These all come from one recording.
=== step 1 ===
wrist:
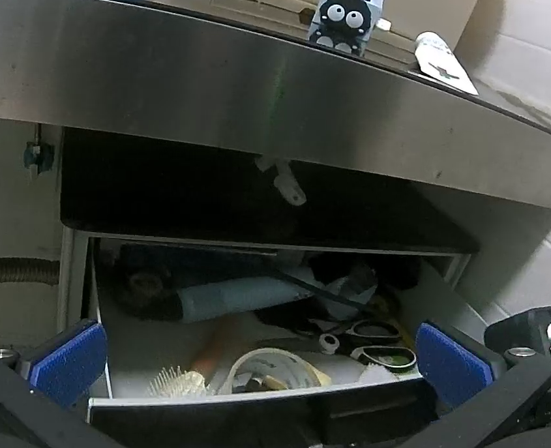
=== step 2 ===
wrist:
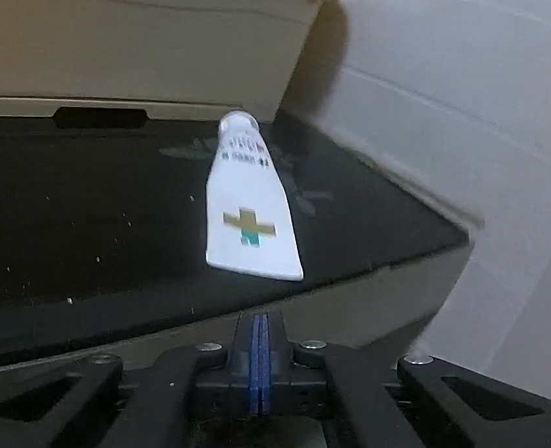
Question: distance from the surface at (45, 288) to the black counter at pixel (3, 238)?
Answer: 4.0 cm

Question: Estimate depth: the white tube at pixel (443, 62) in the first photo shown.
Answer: 38.9 cm

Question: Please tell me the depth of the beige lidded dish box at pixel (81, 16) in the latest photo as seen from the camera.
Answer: 29.7 cm

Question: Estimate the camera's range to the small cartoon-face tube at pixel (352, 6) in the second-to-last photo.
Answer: 40.9 cm

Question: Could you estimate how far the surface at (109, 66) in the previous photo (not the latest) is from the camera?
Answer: 23.4 cm

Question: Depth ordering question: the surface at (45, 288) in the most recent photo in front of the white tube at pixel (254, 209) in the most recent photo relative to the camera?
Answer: yep

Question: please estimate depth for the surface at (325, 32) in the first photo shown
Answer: 42.5 cm

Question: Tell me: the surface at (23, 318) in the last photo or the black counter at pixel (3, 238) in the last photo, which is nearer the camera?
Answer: the surface at (23, 318) in the last photo

